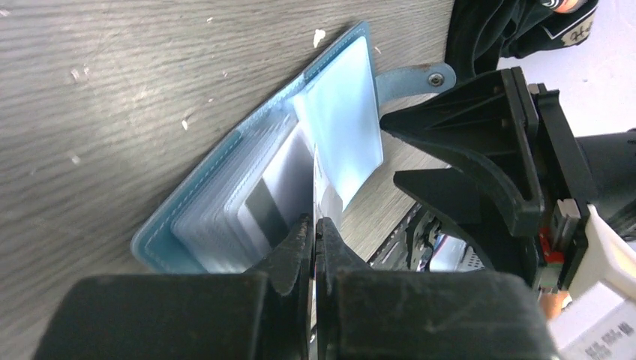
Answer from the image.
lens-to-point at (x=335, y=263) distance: 3 in
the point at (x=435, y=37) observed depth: 11 in
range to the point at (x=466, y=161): 7 in
